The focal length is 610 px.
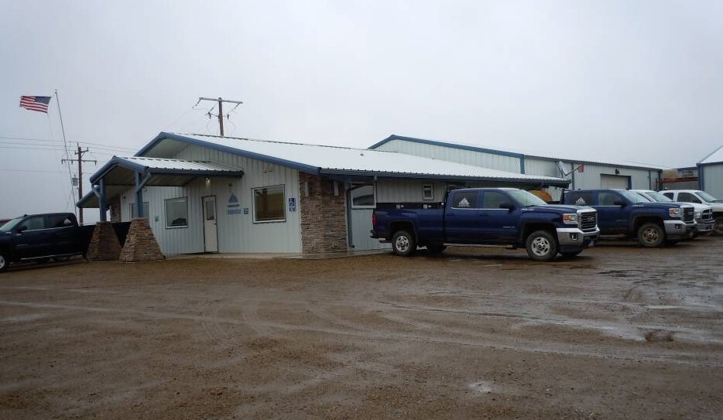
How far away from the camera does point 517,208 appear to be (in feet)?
50.5

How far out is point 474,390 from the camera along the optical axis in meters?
4.99

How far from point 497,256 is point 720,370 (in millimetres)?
11553

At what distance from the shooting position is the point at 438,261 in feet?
52.3

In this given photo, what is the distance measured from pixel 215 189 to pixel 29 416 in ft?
58.8

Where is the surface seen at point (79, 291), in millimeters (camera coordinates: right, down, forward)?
(-5832, 1696, 12508)

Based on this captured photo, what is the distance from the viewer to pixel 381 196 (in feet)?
68.8

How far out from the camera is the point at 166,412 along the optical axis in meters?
4.75

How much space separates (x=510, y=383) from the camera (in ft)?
16.9

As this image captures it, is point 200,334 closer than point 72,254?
Yes

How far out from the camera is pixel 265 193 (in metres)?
20.5

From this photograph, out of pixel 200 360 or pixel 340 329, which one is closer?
pixel 200 360

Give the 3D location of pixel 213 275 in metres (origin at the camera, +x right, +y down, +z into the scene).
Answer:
(-3.59, 1.59, 14.64)

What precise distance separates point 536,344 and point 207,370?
136 inches

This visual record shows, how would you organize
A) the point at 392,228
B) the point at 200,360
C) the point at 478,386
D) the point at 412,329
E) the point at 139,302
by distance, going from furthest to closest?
1. the point at 392,228
2. the point at 139,302
3. the point at 412,329
4. the point at 200,360
5. the point at 478,386

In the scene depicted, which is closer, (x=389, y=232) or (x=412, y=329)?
(x=412, y=329)

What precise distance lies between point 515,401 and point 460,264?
10393 millimetres

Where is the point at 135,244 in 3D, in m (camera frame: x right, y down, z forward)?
(-7.41, 1.14, 19.80)

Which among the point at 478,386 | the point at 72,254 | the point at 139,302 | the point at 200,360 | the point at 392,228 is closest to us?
the point at 478,386

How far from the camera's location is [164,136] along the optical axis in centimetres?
2280

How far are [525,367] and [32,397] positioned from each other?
442cm

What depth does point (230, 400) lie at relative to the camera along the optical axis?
4.98 meters

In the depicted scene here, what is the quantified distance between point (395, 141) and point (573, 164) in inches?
394
